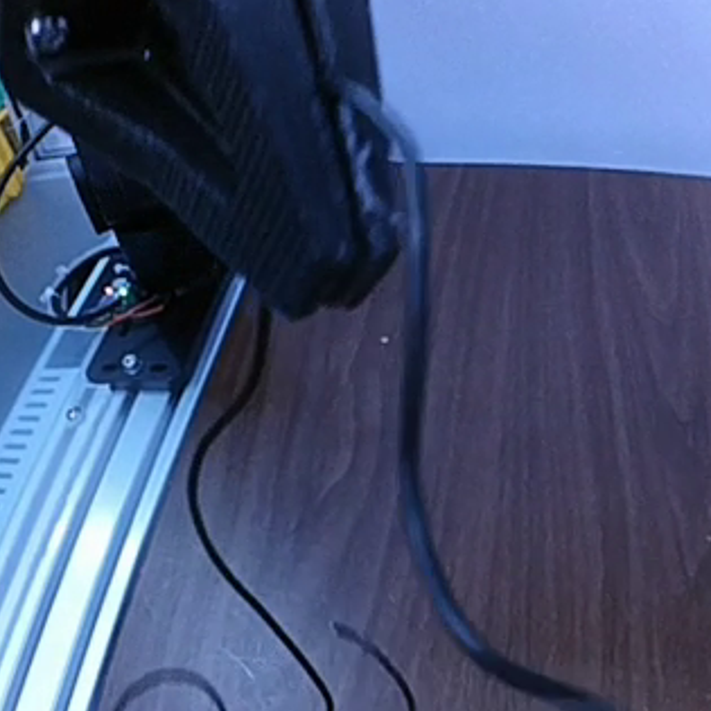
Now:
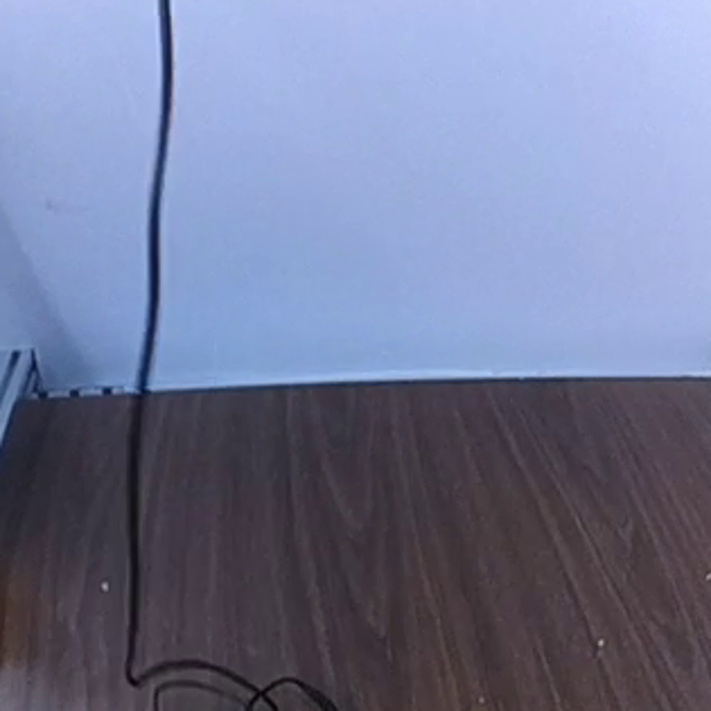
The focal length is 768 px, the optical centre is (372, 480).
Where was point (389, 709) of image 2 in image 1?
[686, 497]
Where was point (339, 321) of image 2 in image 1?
[644, 112]
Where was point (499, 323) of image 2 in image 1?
out of view
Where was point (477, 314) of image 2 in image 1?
out of view
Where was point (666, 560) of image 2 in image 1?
out of view
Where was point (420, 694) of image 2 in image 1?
out of view
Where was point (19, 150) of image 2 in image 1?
out of view
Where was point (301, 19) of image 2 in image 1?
out of view
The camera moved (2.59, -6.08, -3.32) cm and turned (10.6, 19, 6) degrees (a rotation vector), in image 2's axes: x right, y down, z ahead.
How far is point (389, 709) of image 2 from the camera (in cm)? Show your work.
In image 1: (686, 497)
Lens distortion: too large to triangulate
Depth by eye ≈ 42.0 cm
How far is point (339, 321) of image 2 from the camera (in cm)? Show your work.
In image 1: (644, 112)
Lens distortion: too large to triangulate
Depth by eye ≈ 66.6 cm
